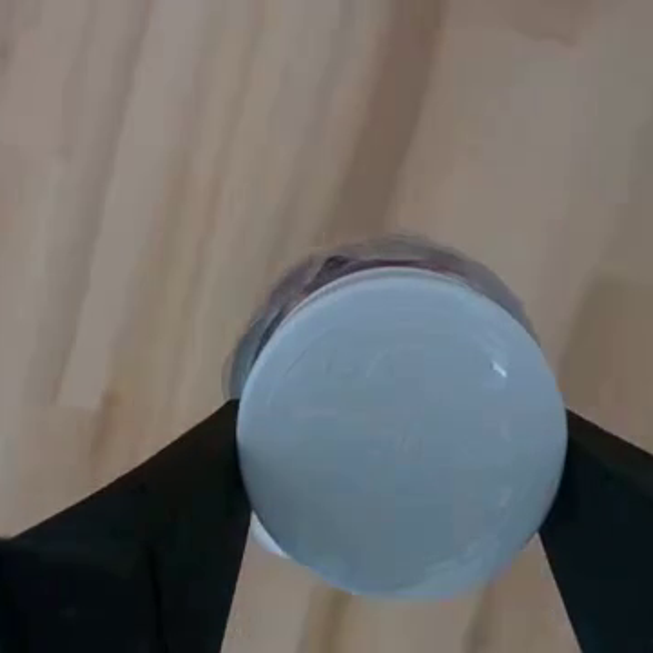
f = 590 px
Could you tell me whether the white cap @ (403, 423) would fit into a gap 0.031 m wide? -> No
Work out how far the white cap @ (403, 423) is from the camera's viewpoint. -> That's 84 mm.
